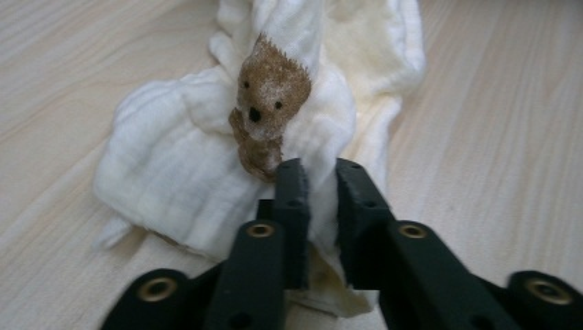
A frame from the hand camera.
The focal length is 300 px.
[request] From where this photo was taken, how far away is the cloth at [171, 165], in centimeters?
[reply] In this image, the depth of the cloth at [171, 165] is roughly 9.4 cm.
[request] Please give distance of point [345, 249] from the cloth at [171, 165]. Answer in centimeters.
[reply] distance from point [345, 249] to the cloth at [171, 165] is roughly 5.9 cm
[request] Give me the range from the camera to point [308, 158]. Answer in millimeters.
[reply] Measured from the camera, point [308, 158] is 93 mm away.
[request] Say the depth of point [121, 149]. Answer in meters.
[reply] The depth of point [121, 149] is 0.091 m.
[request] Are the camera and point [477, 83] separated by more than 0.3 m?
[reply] no
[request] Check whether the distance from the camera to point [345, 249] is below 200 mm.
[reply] yes
